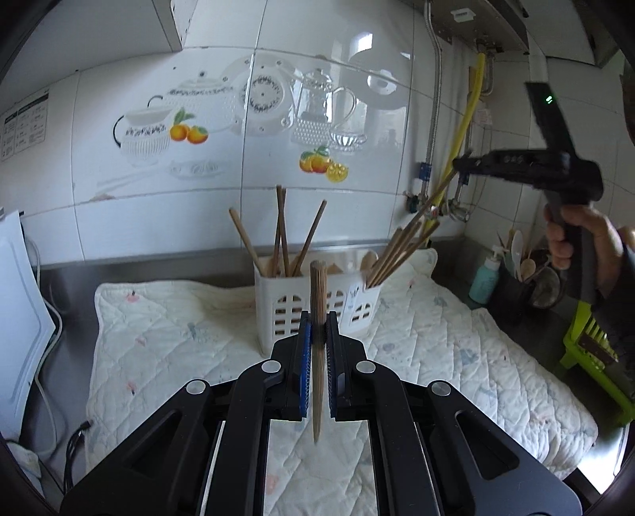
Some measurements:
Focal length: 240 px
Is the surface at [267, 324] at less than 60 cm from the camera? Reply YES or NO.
YES

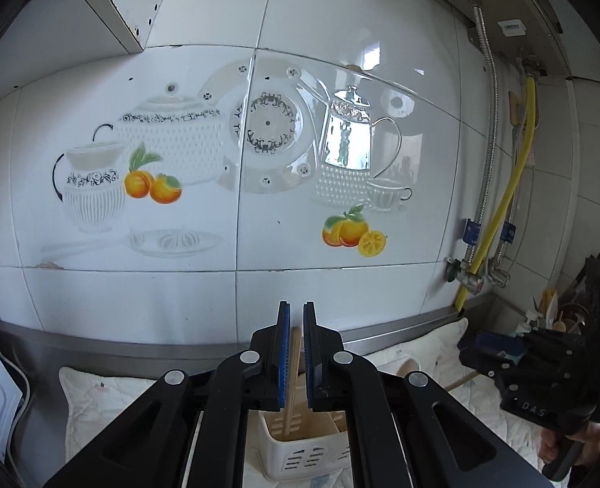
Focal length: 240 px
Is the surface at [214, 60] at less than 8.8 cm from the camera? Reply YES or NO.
NO

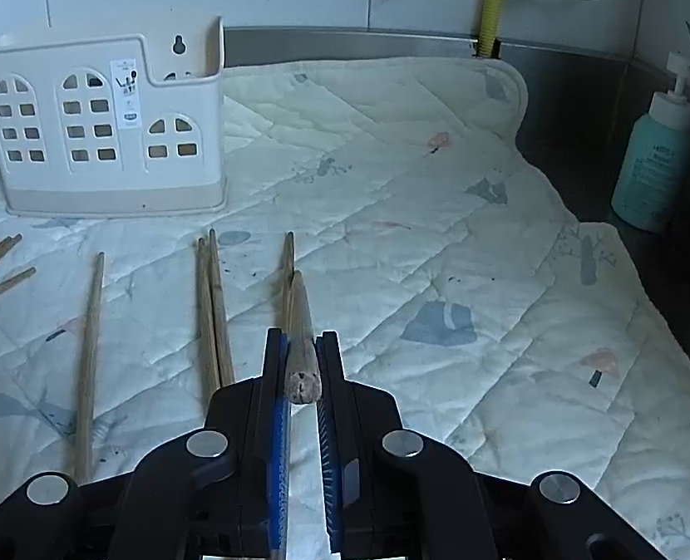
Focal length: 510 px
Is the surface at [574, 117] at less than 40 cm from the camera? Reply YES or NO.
NO

